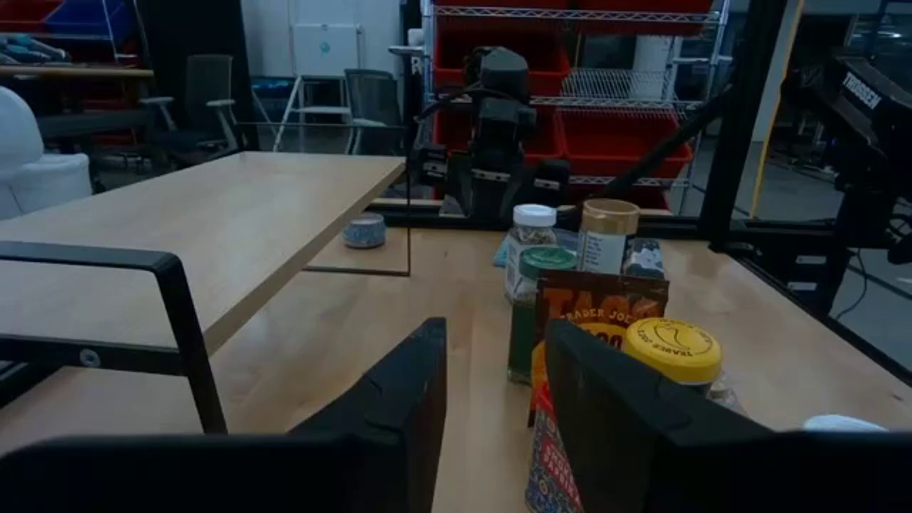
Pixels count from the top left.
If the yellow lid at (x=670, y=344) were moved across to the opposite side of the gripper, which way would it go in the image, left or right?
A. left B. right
A
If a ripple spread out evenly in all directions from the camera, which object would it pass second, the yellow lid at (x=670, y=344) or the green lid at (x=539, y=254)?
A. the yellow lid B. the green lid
B
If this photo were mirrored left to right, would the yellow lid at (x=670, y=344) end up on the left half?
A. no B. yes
B
